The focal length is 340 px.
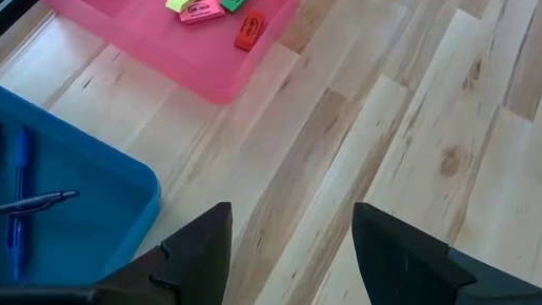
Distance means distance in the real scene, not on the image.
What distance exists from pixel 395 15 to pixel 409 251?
41.3 centimetres

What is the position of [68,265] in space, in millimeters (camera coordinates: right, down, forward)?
(-175, 98, 288)

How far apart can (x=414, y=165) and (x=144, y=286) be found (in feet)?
1.133

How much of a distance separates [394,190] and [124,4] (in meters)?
0.355

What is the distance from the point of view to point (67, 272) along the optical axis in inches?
11.26

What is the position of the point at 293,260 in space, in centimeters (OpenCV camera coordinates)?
(2.0, 10.0, 31.2)

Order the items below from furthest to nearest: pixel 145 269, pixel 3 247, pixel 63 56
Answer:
pixel 63 56, pixel 3 247, pixel 145 269

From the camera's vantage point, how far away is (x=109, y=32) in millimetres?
324

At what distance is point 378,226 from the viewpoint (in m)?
0.088

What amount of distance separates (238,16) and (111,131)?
190mm

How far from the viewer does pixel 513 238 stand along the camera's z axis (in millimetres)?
341

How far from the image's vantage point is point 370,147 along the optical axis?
0.358 meters

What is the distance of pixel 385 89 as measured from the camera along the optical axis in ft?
1.256

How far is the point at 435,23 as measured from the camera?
16.60 inches

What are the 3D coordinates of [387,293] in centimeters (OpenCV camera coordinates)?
(2.9, 3.5, 8.3)

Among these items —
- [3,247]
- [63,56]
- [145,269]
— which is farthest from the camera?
[63,56]

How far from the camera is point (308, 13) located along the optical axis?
40.6 centimetres

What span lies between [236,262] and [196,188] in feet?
0.257

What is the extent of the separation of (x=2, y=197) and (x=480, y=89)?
50.6 cm

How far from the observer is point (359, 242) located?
0.326ft

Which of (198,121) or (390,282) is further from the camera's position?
(198,121)

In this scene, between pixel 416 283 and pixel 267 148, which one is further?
pixel 267 148

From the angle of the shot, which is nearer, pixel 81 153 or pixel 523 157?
pixel 81 153
